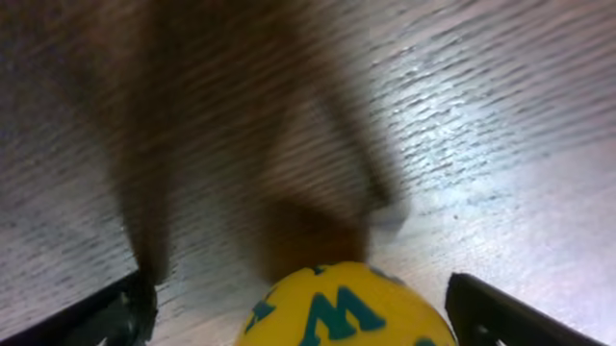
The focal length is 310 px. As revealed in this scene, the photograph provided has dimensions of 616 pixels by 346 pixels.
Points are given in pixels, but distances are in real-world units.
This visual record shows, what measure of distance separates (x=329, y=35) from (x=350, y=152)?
0.099 feet

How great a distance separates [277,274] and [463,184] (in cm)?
6.7

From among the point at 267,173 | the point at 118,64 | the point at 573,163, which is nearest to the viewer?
the point at 118,64

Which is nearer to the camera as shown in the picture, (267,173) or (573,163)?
(267,173)

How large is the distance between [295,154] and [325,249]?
0.131 ft

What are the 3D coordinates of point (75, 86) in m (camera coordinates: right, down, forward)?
(-0.045, -0.017, 0.060)

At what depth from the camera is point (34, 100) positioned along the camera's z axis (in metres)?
0.060

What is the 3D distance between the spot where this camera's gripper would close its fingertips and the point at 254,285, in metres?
0.022

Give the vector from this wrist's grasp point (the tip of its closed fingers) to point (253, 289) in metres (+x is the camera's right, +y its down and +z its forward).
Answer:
(-0.018, 0.007, 0.014)

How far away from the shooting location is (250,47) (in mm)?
62

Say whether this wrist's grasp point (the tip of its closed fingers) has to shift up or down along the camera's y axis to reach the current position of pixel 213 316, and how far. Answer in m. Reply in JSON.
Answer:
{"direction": "down", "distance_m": 0.019}

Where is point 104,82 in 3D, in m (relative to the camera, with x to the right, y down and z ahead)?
(-0.039, -0.018, 0.060)

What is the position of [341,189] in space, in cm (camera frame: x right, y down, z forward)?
(1.0, 0.5, 8.9)

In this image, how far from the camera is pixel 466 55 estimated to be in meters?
0.071

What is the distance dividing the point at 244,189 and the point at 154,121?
0.028m

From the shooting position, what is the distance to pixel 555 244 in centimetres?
13.1

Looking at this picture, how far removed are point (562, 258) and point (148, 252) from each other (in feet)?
0.556

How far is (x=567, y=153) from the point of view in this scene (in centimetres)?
9.8

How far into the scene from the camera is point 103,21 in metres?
0.055

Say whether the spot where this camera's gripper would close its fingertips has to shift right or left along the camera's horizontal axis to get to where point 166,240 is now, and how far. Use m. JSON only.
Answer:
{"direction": "left", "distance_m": 0.039}

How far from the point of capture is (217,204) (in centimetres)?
8.4

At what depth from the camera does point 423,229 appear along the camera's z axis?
4.21 inches

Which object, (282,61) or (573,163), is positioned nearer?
(282,61)

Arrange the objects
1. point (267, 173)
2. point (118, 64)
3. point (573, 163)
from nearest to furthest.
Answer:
1. point (118, 64)
2. point (267, 173)
3. point (573, 163)

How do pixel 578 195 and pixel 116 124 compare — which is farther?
pixel 578 195

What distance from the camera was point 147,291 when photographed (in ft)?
0.293
